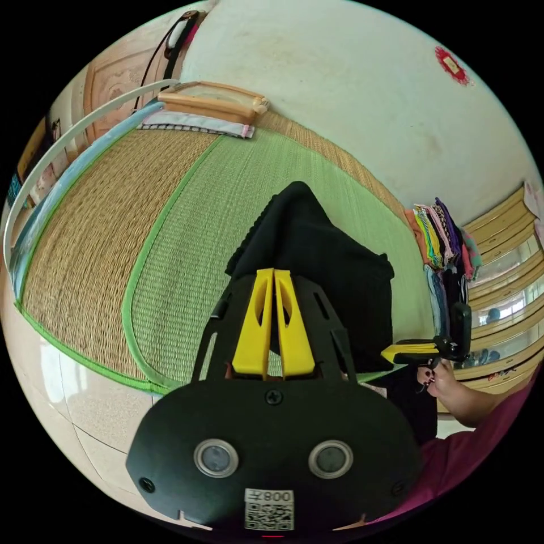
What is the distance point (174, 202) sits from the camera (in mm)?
346

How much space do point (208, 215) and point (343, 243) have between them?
403mm

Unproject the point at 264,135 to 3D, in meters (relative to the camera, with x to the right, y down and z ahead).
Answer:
(-0.052, -0.736, 0.626)

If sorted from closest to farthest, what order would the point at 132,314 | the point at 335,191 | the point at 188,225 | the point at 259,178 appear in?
the point at 132,314 → the point at 188,225 → the point at 259,178 → the point at 335,191

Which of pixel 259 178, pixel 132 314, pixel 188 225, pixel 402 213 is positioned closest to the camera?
pixel 132 314

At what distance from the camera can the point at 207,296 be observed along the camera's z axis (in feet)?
1.050

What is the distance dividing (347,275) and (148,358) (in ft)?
1.801

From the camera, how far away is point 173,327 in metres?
0.270

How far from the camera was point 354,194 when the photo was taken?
0.786 m

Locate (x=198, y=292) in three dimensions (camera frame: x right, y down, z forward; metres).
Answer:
(-0.161, 0.031, 0.315)

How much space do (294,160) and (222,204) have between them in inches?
19.67

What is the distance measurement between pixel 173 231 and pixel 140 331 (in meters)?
0.234

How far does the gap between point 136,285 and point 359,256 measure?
63.7 cm

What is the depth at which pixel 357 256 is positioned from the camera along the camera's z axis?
0.500m

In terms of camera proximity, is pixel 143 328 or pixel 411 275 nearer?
pixel 143 328

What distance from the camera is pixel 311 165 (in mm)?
690

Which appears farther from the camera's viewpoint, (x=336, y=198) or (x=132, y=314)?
(x=336, y=198)

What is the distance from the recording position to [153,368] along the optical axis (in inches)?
8.70

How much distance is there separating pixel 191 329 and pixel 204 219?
10.56 inches

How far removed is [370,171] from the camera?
3.791 feet

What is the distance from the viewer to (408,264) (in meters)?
0.891

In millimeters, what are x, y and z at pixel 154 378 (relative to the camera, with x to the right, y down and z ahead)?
(-228, 192, 215)

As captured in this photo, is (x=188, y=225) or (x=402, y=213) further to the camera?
(x=402, y=213)
